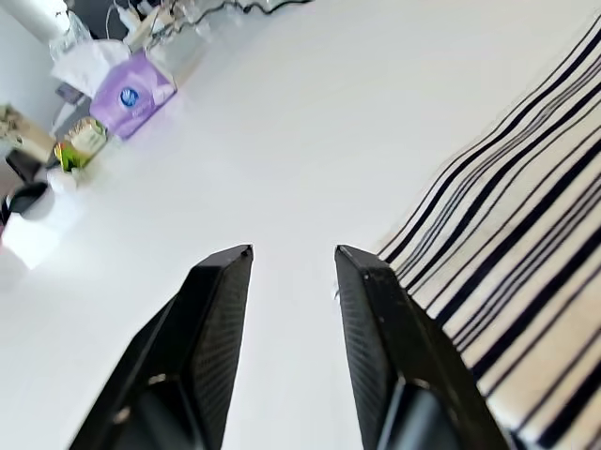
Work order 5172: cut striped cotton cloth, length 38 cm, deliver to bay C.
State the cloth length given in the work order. 38 cm
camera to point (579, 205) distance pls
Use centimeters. 11.1
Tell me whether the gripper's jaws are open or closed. The gripper's jaws are open.
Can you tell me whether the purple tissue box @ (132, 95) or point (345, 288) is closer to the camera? point (345, 288)
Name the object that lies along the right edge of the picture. It is a piece of striped fabric in cream and dark colours.
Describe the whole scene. A black two-jaw gripper reaches over a mostly clear white surface, with a cream and dark striped cloth on the right. At the upper left, a purple pack and several other small items are gathered, and a dark cable runs along the top.
